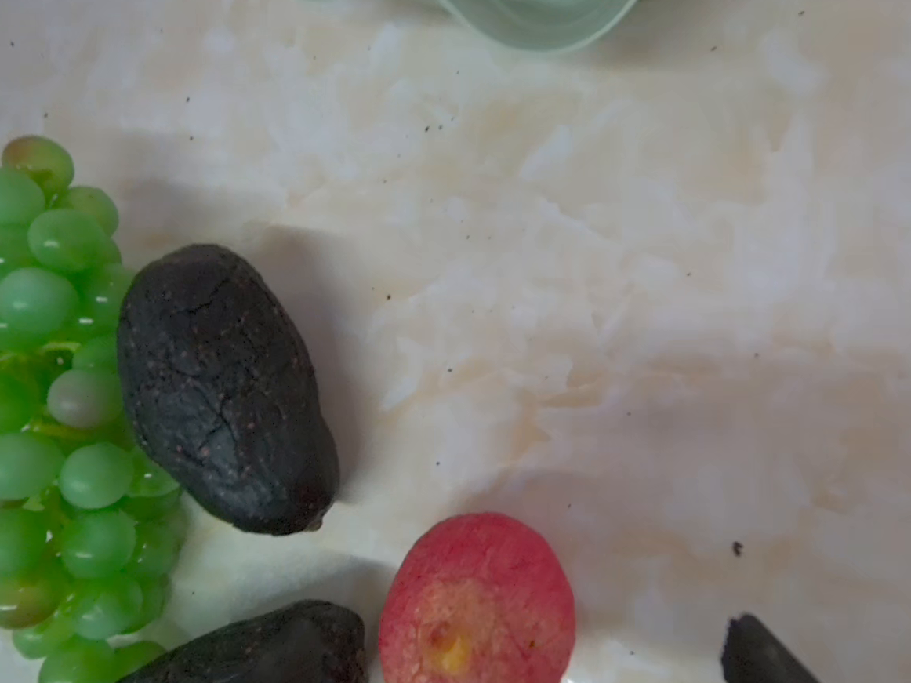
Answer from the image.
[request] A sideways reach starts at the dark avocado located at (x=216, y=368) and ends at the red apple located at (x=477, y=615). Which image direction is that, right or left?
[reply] right
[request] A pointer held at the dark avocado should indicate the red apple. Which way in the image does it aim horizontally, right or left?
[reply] right
